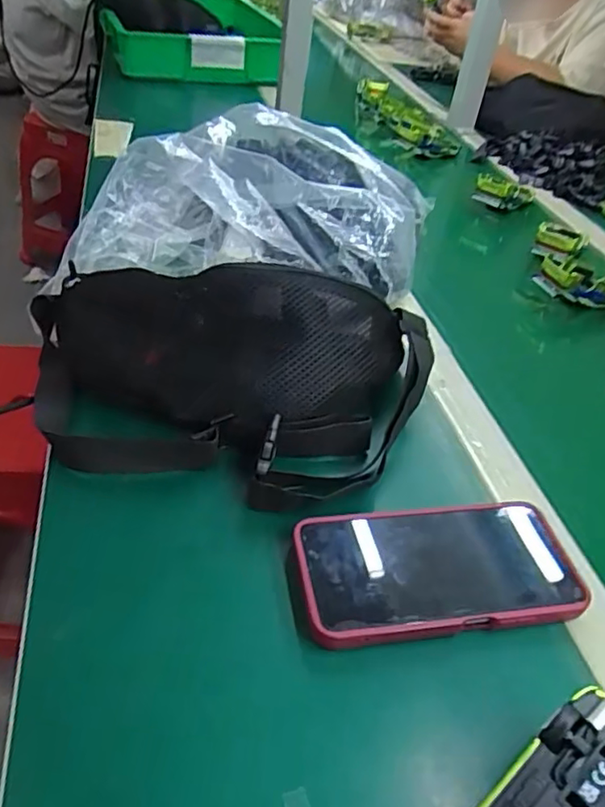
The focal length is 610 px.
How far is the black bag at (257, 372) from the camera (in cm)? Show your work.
Edges: (30, 308), (425, 392)
Physical size parallel to the image plane ≈ 29.5 cm
Apparent size = √((425 - 30)² + (392 - 308)²) = 404 px
Depth = focal length × physical size / apparent size = 610 × 29.5 / 404 = 44.5 cm
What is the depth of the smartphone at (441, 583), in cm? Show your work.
Edges: (299, 587), (566, 554)
Physical size parallel to the image plane ≈ 16.2 cm
Apparent size = √((566 - 299)² + (587 - 554)²) = 269 px
Depth = focal length × physical size / apparent size = 610 × 16.2 / 269 = 36.7 cm
